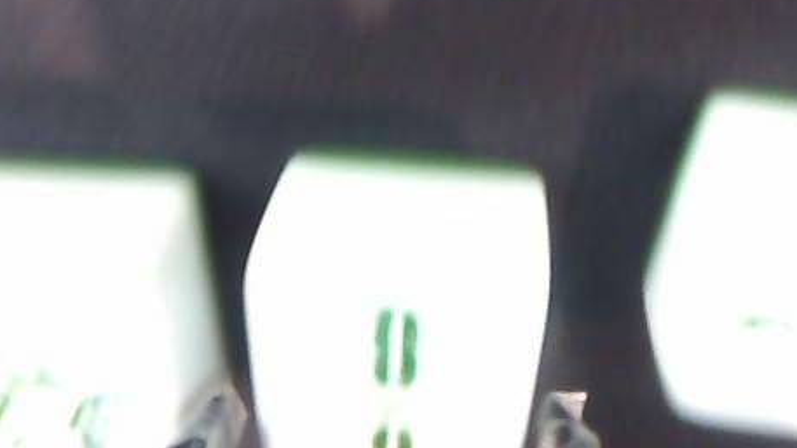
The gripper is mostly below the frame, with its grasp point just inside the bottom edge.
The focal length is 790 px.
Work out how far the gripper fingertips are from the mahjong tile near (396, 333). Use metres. 0.015
